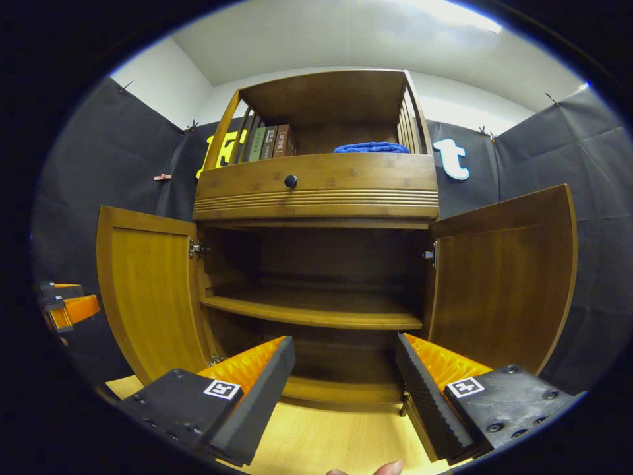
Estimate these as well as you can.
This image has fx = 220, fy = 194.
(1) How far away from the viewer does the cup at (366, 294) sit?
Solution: I can't see the cup here.
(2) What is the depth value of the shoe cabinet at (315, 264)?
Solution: Its depth is about 78.0 cm.
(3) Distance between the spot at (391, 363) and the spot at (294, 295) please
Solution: Just about 44.6 cm.
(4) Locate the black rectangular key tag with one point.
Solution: I can't spot any black rectangular key tag.
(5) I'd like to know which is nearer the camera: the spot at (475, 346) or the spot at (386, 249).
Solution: Should be the spot at (475, 346).
